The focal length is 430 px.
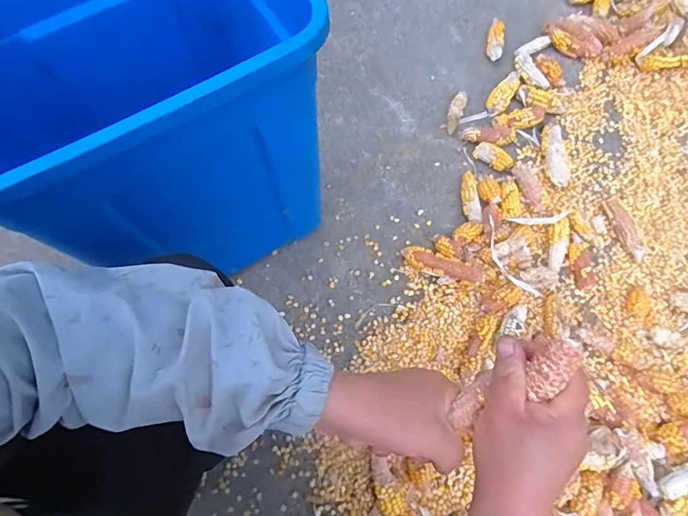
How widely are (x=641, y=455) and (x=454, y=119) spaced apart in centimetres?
65.9

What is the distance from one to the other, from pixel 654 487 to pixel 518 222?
1.446ft

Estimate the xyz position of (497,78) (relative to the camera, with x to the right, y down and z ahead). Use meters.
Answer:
(0.331, -0.389, 0.930)

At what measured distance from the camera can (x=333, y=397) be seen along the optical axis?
291mm

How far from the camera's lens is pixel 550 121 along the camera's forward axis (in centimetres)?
86.7

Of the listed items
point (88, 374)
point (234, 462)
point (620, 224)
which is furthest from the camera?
point (620, 224)

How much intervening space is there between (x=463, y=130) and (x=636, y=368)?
521 millimetres

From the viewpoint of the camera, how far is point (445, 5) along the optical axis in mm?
1022

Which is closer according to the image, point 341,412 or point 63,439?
point 341,412

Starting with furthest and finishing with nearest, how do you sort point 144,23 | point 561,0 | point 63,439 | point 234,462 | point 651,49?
point 561,0 > point 651,49 > point 234,462 > point 144,23 > point 63,439

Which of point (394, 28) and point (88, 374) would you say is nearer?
point (88, 374)

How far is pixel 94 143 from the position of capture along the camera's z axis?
1.104ft

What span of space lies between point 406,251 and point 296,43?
1.483 ft

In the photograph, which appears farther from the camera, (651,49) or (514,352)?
(651,49)

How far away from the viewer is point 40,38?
0.488m

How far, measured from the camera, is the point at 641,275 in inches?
30.03

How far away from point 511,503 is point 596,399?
1.512 ft

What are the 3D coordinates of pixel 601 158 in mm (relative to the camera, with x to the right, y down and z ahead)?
(515, -200, 859)

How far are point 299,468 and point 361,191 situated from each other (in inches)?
19.55

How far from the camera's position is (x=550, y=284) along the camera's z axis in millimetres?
733

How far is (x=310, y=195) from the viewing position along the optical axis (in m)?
0.662

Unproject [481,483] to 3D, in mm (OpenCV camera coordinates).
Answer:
(91, 149, 284)

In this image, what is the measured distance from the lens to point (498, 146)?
0.844m
